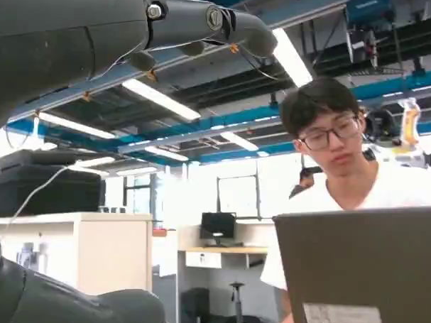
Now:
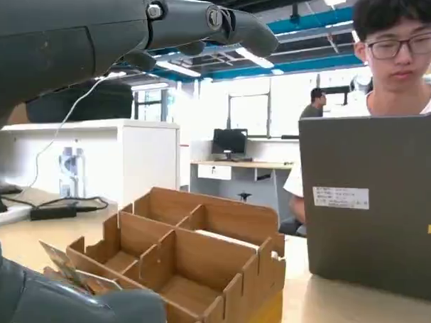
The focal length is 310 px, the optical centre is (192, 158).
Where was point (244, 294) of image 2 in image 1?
out of view
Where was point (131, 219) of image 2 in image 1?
out of view
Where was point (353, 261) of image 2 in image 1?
out of view
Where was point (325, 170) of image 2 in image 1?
[316, 281]
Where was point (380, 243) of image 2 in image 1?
out of view
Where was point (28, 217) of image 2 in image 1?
out of view
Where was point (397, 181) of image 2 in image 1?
[417, 298]
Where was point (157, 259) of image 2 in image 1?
out of view
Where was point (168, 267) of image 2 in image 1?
out of view
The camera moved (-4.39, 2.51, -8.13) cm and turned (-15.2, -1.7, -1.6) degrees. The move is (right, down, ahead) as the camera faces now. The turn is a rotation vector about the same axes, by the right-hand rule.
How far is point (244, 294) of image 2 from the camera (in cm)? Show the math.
Match in image 1: out of view, so can't triangulate
Depth by eye ≈ 24.7 cm
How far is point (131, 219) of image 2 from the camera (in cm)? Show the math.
Match in image 1: out of view, so can't triangulate
Depth by eye ≈ 37.4 cm
